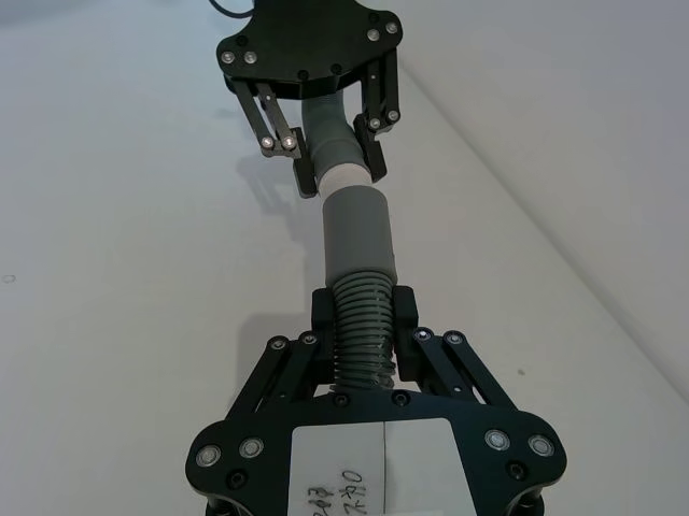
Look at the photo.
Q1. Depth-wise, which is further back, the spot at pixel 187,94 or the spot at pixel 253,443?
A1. spot at pixel 187,94

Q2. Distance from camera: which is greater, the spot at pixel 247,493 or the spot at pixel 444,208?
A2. spot at pixel 444,208

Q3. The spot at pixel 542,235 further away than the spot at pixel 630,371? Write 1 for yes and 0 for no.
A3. 1

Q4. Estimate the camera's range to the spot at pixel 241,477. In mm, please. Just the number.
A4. 101

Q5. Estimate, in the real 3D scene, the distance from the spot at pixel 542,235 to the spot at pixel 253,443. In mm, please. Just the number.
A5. 427

